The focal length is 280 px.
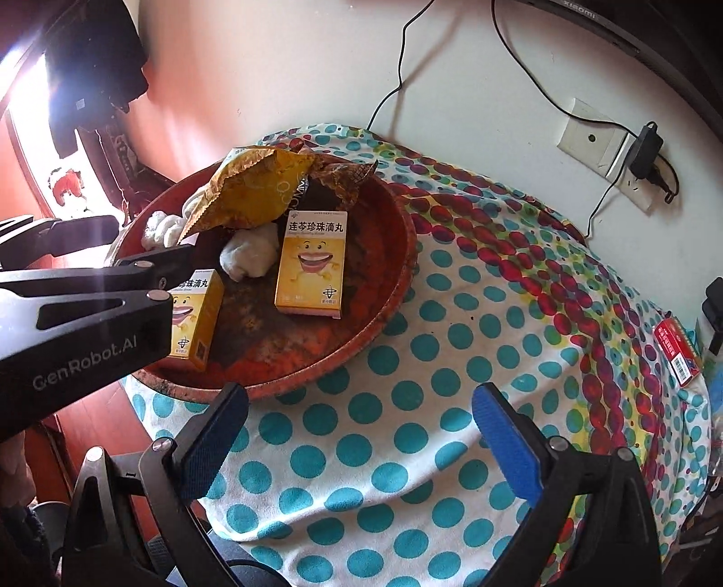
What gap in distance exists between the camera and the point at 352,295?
249 millimetres

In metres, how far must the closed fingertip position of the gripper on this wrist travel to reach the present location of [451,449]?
0.098

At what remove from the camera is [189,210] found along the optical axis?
24.2 centimetres

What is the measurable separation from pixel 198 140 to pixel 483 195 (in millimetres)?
1029

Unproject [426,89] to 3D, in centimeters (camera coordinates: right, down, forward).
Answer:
(10.3, -33.8, 32.5)

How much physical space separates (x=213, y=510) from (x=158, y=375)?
0.119 m

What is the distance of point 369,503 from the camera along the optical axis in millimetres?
149

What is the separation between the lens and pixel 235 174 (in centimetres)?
16.3

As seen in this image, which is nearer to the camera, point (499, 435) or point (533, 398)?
point (499, 435)

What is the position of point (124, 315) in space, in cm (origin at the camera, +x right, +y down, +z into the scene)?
(-5.9, 0.2, 5.1)

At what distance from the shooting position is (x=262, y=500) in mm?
151

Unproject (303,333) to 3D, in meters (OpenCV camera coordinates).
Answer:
(-0.047, 0.022, 0.225)

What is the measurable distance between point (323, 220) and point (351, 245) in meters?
0.063

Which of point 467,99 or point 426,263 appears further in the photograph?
point 467,99

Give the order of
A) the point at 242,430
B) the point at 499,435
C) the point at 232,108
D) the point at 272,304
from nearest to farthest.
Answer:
the point at 499,435 < the point at 242,430 < the point at 272,304 < the point at 232,108

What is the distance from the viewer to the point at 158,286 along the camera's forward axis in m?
0.087

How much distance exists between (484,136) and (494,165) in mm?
49

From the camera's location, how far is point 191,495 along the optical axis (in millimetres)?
55

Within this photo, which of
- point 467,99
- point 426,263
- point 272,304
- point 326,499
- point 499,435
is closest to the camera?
point 499,435

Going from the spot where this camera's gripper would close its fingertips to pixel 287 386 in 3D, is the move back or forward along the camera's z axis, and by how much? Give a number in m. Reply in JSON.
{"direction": "forward", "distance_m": 0.033}

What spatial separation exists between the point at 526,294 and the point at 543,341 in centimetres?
5.6

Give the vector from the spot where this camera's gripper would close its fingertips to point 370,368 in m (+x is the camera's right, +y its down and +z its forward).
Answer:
(0.007, 0.011, 0.083)

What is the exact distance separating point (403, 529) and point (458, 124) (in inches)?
19.49

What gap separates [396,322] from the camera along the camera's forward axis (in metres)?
0.236

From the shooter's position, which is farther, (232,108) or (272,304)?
(232,108)

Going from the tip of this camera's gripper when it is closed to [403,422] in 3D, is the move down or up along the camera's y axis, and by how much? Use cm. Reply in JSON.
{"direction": "down", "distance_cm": 4.9}

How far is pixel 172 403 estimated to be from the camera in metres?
0.177
